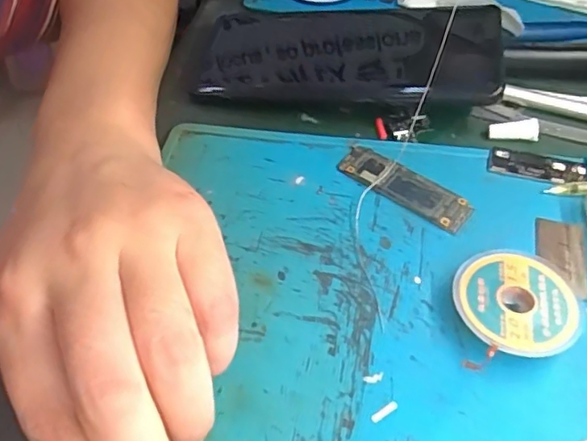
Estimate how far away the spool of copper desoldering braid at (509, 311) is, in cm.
21.5
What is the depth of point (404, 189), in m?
0.26
